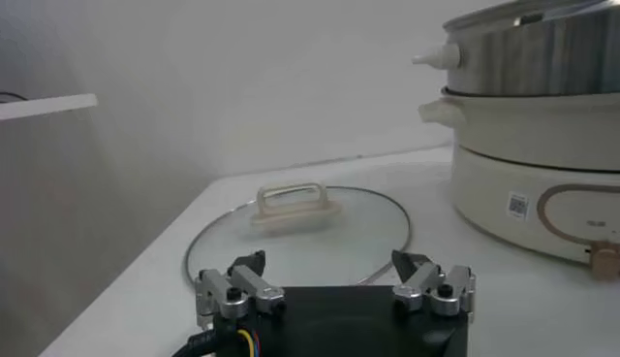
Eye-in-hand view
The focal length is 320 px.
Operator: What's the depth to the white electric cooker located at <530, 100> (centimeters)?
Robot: 24.8 centimeters
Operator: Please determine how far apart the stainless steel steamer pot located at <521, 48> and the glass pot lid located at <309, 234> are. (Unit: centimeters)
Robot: 29.0 centimeters
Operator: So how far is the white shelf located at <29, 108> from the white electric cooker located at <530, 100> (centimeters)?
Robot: 51.6 centimeters
